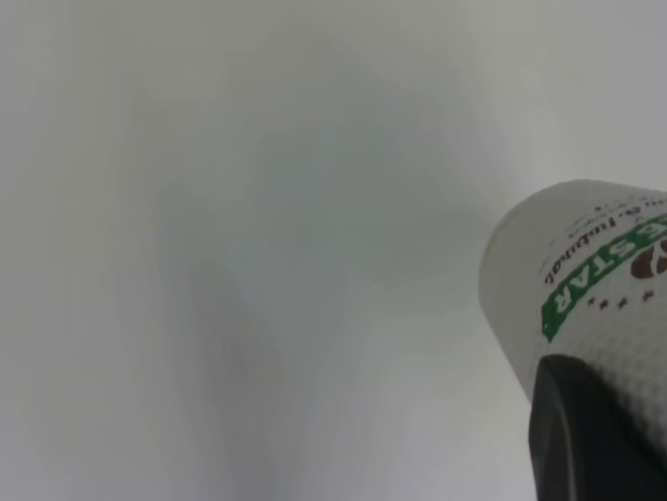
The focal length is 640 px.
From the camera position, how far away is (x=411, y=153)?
0.350m

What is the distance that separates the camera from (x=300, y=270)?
1.170 feet

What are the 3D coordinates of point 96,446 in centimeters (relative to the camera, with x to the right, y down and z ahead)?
(-13.8, 10.7, 36.6)

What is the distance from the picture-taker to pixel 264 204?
0.358 m

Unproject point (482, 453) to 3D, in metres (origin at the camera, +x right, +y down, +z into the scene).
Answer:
(0.077, 0.107, 0.350)

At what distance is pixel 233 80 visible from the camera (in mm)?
356

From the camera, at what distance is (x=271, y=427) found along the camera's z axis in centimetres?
35.8

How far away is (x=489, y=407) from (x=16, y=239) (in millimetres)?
283

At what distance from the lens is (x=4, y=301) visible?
1.213 ft

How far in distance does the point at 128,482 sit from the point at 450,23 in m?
0.311

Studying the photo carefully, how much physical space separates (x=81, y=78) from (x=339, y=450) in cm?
25.4

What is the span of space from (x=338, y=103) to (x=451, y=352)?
0.493ft

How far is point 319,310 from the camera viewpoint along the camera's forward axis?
35.6 centimetres

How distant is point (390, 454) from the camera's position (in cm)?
35.4
